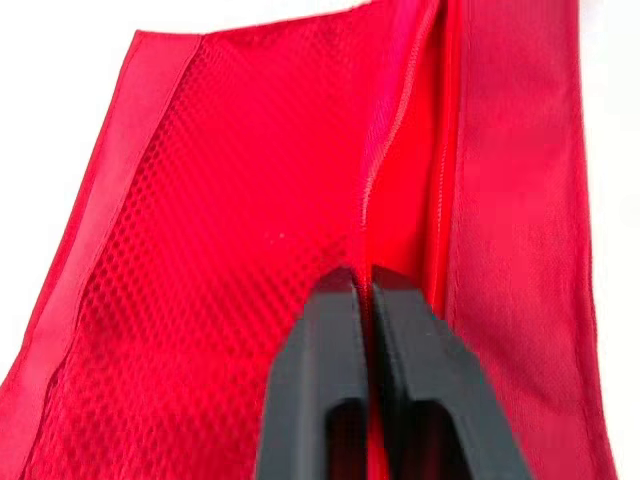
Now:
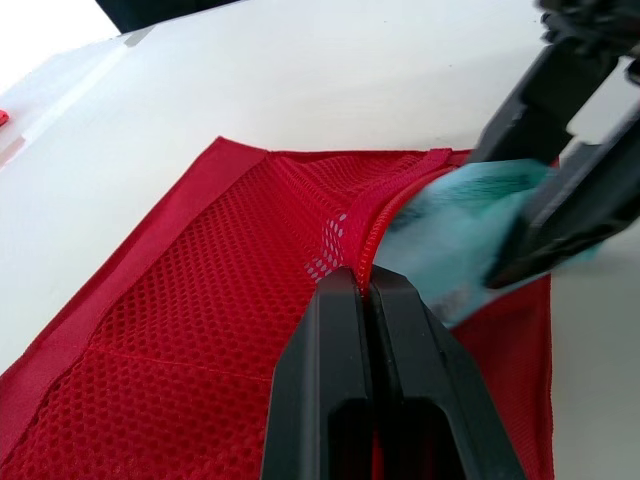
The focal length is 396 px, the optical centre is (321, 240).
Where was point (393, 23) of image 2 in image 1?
out of view
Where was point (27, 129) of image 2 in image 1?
out of view
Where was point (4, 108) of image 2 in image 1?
out of view
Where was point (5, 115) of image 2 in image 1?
out of view
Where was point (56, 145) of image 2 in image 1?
out of view
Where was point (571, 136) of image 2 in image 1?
out of view
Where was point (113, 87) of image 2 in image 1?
out of view
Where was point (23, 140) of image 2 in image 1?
out of view
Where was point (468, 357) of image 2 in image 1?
on the gripper
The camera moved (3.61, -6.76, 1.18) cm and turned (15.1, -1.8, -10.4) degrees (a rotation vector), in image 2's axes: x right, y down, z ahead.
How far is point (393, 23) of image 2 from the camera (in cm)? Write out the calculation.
Same point in image 1: out of view, so can't triangulate
Estimated depth ~ 31.7 cm
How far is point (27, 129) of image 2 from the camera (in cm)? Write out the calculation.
Same point in image 1: out of view, so can't triangulate
Estimated depth ~ 43.6 cm
